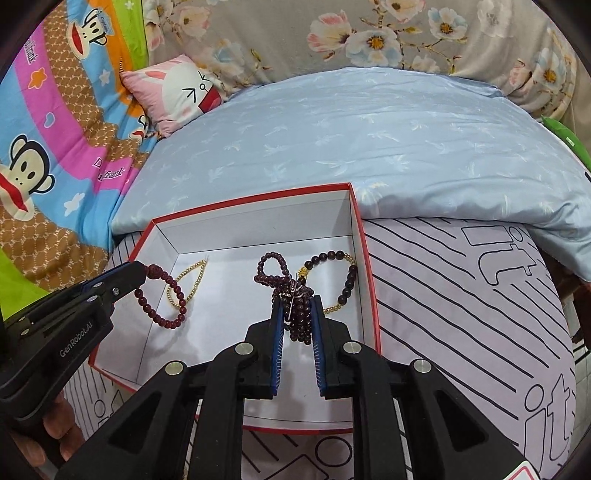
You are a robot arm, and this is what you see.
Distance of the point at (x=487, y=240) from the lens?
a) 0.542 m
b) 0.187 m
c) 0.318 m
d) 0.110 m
b
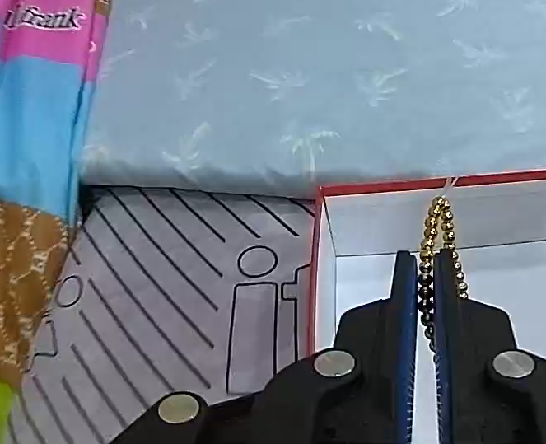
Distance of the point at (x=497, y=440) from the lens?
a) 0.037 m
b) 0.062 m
b
